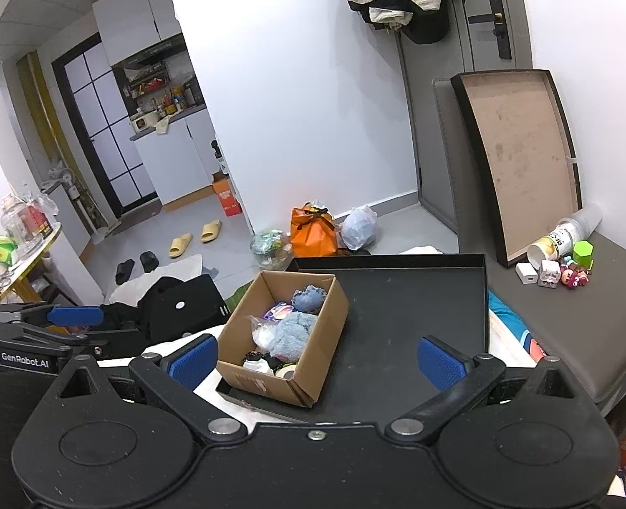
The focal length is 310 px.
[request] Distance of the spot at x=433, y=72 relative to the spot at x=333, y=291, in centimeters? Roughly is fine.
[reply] 109 centimeters
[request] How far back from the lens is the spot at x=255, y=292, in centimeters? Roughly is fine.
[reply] 55 centimeters
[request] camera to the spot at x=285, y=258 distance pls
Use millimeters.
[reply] 1436 millimeters
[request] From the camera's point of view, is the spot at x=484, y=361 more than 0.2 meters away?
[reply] No
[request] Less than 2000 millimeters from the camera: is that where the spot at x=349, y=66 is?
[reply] Yes
